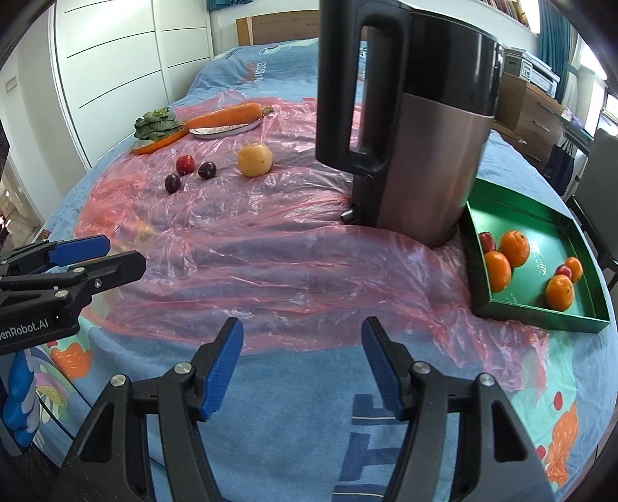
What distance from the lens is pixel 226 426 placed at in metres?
0.134

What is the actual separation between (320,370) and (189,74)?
186.5 centimetres

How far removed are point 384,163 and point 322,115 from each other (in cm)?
7.4

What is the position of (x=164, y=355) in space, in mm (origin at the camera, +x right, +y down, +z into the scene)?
(-117, 82, 166)

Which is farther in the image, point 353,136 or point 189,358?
point 353,136

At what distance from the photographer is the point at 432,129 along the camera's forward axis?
0.474 feet

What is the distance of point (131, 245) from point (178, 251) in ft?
0.290

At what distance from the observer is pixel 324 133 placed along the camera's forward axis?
0.153m

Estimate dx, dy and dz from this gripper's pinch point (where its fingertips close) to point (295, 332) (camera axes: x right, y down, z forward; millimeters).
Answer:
(-6, 21, 51)

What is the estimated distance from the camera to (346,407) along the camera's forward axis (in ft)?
0.467

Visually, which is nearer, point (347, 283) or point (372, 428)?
point (372, 428)

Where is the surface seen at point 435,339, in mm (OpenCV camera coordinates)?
(104, 62, 157)

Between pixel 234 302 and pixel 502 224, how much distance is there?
0.361 m

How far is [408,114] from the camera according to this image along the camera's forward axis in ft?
0.476

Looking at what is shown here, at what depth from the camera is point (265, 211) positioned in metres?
0.270

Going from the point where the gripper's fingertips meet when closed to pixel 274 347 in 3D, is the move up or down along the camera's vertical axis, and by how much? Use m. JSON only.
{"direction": "down", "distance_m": 0.031}

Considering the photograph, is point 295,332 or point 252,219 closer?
point 295,332

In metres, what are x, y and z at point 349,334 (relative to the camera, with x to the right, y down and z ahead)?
(0.036, 0.057, 0.174)

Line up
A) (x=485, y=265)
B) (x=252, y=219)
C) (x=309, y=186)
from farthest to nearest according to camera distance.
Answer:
(x=309, y=186) > (x=252, y=219) > (x=485, y=265)

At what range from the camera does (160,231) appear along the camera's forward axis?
0.863 feet

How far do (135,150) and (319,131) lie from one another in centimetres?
55.5

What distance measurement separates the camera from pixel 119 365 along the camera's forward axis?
0.152 m

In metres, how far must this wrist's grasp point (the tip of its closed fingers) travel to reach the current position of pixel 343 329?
0.060

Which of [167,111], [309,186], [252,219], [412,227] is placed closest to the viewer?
[412,227]

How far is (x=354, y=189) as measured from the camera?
240mm

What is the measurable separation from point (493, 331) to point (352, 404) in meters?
0.144

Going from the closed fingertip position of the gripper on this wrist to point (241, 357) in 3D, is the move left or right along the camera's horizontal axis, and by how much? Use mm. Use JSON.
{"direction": "left", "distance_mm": 47}
